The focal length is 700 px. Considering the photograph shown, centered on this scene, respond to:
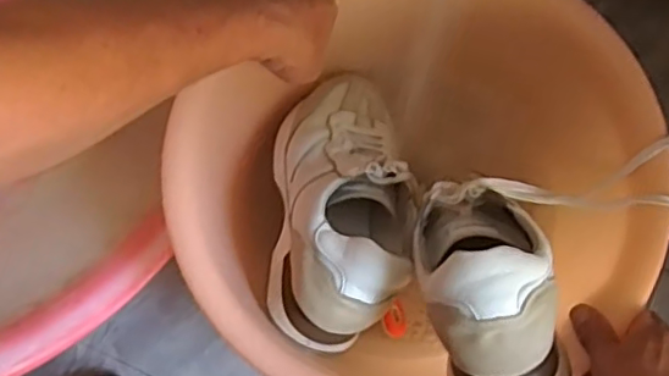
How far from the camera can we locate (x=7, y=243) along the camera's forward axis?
66.3 centimetres

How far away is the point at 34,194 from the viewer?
697 mm

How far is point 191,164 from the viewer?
55.7 cm

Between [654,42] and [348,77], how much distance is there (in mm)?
327

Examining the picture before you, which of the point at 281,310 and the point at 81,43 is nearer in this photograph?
the point at 81,43

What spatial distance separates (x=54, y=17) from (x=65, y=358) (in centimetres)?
45.7

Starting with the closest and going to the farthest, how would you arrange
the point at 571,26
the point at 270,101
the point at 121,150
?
the point at 571,26 < the point at 270,101 < the point at 121,150

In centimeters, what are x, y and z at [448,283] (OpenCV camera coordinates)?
(7.4, 6.2, 45.5)

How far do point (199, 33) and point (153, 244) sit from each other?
31.4 cm

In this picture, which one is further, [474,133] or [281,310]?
[474,133]

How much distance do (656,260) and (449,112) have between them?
0.227 metres

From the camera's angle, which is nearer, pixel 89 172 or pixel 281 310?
pixel 281 310

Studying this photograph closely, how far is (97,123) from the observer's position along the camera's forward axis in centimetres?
31.5

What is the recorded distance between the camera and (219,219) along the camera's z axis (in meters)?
0.575

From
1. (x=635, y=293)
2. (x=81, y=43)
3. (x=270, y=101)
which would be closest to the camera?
(x=81, y=43)

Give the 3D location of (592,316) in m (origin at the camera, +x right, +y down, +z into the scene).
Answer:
(0.185, 0.092, 0.502)

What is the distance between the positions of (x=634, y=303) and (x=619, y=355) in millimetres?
82

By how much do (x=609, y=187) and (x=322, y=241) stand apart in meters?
0.235

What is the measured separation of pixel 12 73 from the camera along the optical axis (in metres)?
0.263

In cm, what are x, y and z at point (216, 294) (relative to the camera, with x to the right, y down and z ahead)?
(-8.8, 7.9, 52.2)

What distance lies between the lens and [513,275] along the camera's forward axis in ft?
1.445

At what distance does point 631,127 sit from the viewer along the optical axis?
56.9cm

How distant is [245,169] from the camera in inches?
25.51
